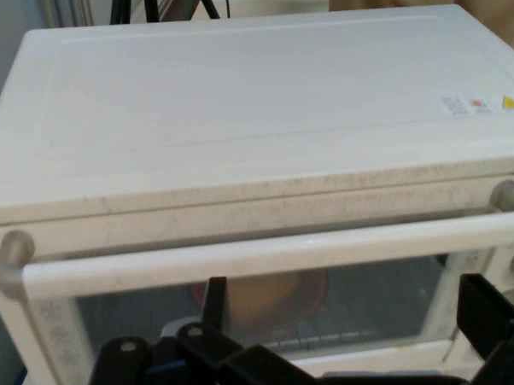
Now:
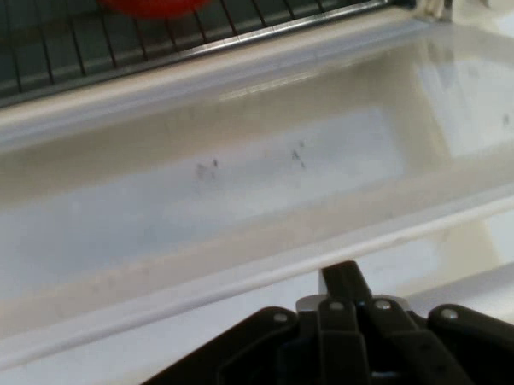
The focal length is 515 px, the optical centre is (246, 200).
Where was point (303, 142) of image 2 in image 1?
out of view
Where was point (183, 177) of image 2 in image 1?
out of view
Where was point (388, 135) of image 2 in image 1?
out of view
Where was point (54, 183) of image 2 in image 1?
out of view
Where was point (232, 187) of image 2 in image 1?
out of view
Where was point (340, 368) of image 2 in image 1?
on the gripper
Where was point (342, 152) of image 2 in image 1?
out of view
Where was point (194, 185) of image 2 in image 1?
out of view
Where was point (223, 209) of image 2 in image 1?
out of view
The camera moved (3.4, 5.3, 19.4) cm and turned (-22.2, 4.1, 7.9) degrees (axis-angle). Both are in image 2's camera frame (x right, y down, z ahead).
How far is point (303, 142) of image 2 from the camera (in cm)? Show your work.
Same point in image 1: out of view, so can't triangulate
Estimated depth ≈ 41.4 cm
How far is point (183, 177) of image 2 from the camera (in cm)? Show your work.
Same point in image 1: out of view, so can't triangulate
Estimated depth ≈ 40.5 cm
